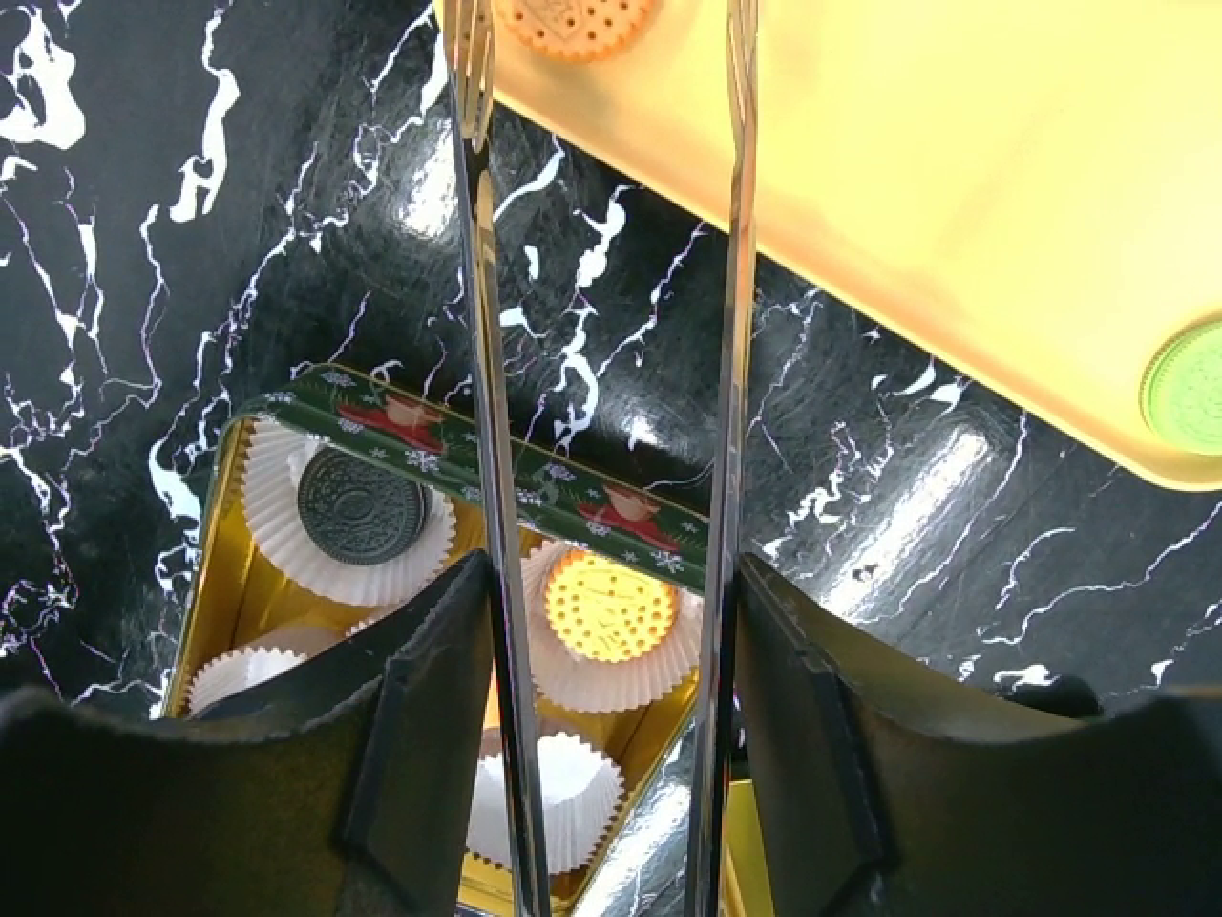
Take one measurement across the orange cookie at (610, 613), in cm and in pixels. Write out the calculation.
True span ≈ 4.6 cm
Edges: (546, 588), (663, 635)
Span in the image = √((663 − 546)² + (635 − 588)²) = 126 px
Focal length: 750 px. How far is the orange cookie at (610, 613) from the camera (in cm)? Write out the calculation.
Distance from the camera = focal length × true span ÷ span in the image = 750 × 4.6 ÷ 126 = 27.4 cm
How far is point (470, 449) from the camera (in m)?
0.24
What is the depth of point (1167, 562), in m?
0.27
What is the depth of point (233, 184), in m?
0.24
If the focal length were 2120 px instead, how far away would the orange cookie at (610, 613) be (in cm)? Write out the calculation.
Distance from the camera = focal length × true span ÷ span in the image = 2120 × 4.6 ÷ 126 = 77.4 cm
